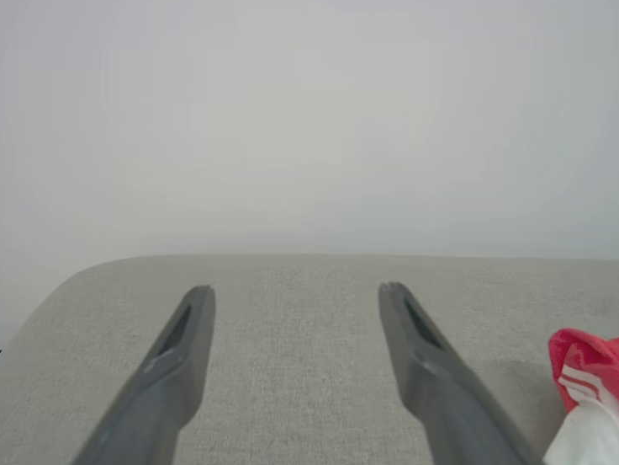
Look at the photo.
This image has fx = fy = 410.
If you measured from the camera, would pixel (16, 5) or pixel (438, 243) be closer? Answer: Pixel (16, 5)
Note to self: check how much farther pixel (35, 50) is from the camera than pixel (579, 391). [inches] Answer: Around 9.2 inches
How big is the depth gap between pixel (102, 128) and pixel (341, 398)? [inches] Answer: Around 9.4 inches
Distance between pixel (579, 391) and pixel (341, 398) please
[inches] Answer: Around 6.1 inches
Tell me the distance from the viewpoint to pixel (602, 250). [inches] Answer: Around 26.4 inches
